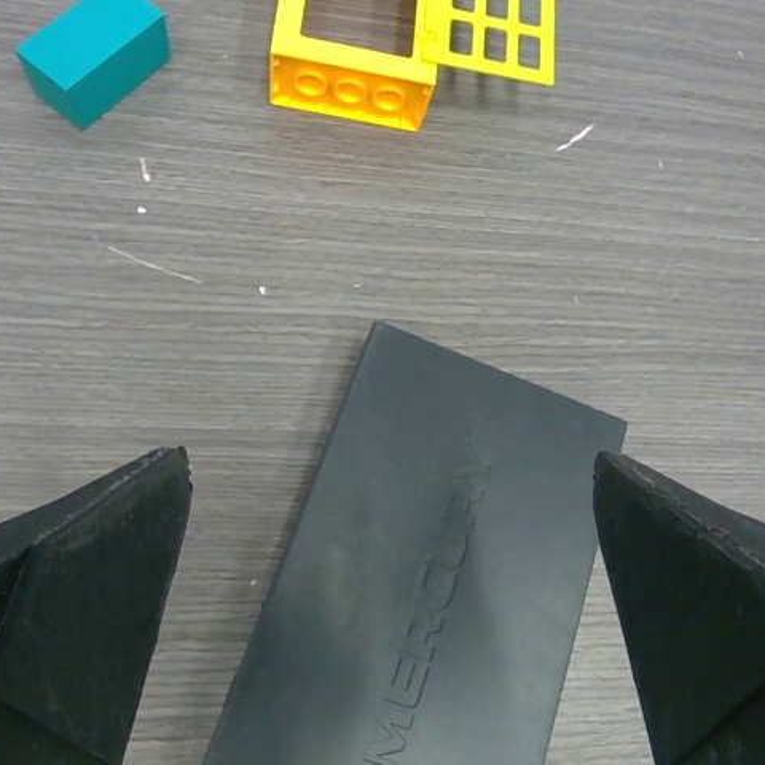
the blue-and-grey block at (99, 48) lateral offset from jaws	Left: 10.7cm
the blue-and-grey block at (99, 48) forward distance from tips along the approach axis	17.2cm
